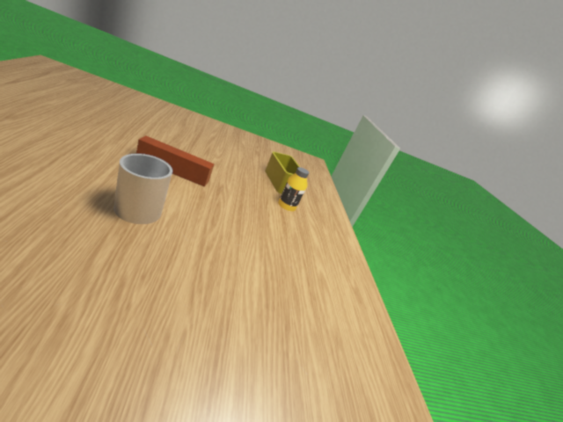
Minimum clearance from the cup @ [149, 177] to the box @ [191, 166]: 13.0 centimetres
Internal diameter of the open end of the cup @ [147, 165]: 7.2 centimetres
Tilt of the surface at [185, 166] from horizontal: 90 deg
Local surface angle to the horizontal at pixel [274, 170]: 90 deg
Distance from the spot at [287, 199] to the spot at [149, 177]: 32.2 centimetres
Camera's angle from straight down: 62 deg
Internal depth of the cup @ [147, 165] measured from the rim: 8.5 centimetres
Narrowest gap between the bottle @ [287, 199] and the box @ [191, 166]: 17.8 centimetres
